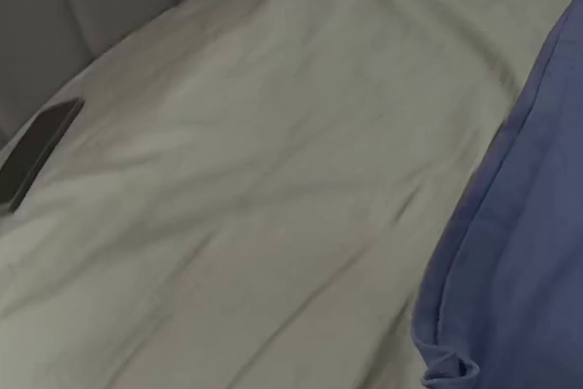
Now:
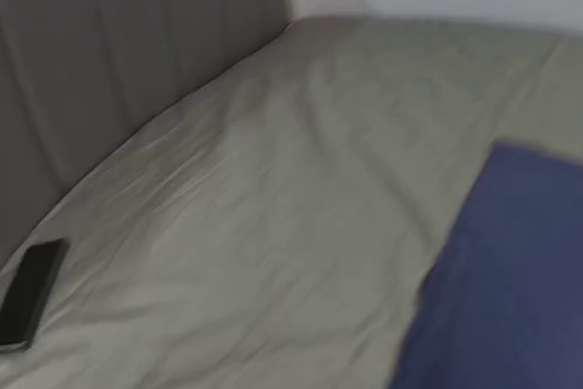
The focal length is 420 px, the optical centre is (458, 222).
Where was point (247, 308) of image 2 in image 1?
[269, 150]
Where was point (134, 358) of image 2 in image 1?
[123, 209]
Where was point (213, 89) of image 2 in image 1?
out of view
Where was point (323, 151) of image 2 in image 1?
[385, 5]
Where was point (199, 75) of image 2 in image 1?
out of view
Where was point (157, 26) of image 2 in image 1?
out of view
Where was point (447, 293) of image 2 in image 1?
[533, 145]
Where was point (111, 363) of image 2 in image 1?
[97, 216]
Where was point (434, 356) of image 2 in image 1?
[513, 217]
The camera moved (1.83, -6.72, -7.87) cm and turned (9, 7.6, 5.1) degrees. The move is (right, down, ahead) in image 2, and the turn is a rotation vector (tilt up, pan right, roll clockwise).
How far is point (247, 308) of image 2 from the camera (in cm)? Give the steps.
Same point in image 1: (269, 150)
Lens distortion: too large to triangulate
Depth by eye ≈ 31.6 cm
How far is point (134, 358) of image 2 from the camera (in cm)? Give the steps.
Same point in image 1: (123, 209)
Lens distortion: too large to triangulate
Depth by eye ≈ 26.7 cm
